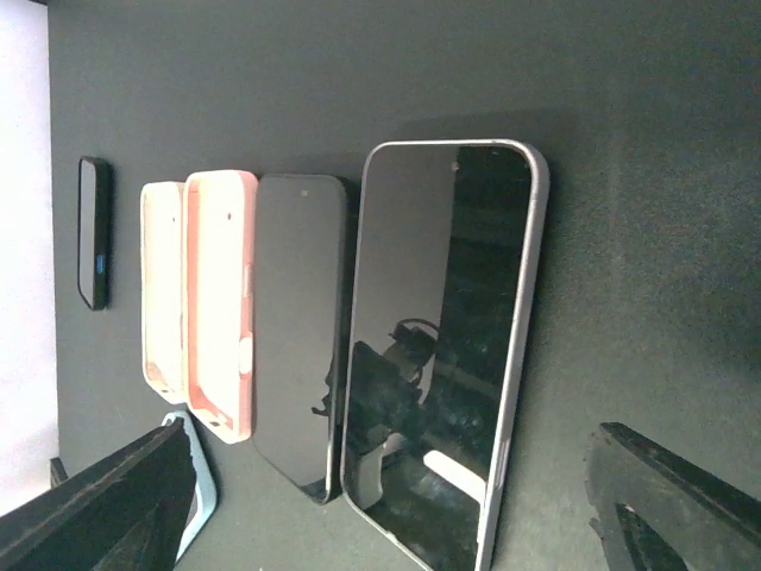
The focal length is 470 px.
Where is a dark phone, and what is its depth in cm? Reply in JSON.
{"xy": [96, 181], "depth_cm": 43.6}
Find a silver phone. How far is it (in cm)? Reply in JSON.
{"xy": [453, 208], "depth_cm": 14.7}
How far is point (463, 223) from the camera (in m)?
0.145
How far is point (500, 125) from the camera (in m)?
0.143
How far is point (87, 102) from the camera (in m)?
0.491
